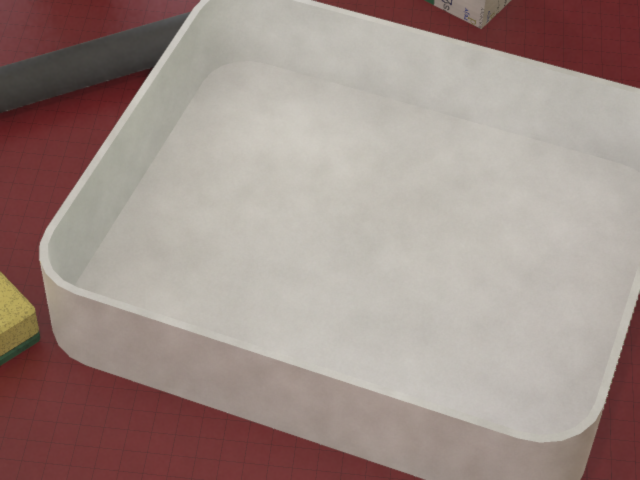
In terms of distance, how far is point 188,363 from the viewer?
2.323 feet

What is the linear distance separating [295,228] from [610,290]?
6.64 inches

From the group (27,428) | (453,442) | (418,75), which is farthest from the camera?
(418,75)

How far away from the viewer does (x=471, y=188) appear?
82.3 centimetres

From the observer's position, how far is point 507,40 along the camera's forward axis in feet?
2.977

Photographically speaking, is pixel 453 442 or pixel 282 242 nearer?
pixel 453 442

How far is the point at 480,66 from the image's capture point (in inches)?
32.46

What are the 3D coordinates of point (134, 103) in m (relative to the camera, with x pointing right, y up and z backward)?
(-0.097, 0.071, -0.783)

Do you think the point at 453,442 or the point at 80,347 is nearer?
the point at 453,442

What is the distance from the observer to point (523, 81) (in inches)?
32.32

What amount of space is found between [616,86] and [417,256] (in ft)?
0.461

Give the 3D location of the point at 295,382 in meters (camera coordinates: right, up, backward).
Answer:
(-0.011, -0.065, -0.687)

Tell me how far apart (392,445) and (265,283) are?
12.5 centimetres

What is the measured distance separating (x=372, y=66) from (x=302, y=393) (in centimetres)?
23.8

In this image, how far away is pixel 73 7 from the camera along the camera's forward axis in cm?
91.7

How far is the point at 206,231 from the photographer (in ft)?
2.620

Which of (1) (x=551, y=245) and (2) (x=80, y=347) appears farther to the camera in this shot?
(1) (x=551, y=245)

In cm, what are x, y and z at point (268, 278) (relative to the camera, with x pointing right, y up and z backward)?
(-2.7, -2.0, -77.9)

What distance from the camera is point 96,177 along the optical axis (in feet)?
2.487

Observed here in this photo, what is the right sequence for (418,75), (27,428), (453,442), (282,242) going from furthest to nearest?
(418,75) > (282,242) > (27,428) > (453,442)

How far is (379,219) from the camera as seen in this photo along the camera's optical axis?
0.807m

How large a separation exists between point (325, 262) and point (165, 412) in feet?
0.399

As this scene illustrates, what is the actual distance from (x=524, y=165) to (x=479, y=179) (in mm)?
28
